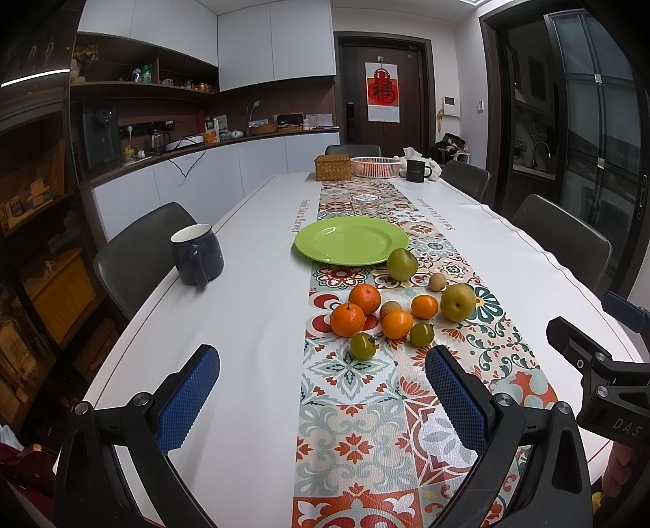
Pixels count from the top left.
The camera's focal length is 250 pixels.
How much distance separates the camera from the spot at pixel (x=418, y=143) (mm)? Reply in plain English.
Relative to the camera, the spot at pixel (x=418, y=143) sits at a depth of 2219 mm.

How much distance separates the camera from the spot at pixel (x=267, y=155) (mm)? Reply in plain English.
From the viewpoint of this photo, the spot at pixel (x=267, y=155) is 1937 mm away.

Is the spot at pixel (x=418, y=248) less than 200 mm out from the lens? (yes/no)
no

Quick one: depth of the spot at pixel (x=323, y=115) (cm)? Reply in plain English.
Measured from the camera, the spot at pixel (x=323, y=115) is 194.0 cm away.

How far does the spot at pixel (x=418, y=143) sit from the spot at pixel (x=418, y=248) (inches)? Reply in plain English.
The distance separating the spot at pixel (x=418, y=248) and the spot at pixel (x=418, y=143) is roughly 92.6 in.

